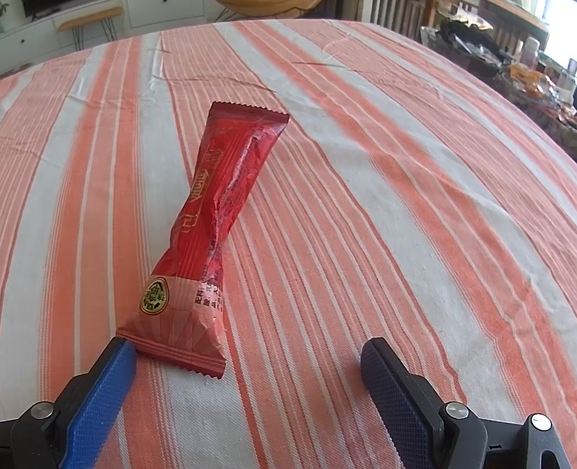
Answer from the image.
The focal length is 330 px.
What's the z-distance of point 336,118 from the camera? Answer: 23.2 cm
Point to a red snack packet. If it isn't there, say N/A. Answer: 209,243
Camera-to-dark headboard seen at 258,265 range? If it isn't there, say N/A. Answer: N/A
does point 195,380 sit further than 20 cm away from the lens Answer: No
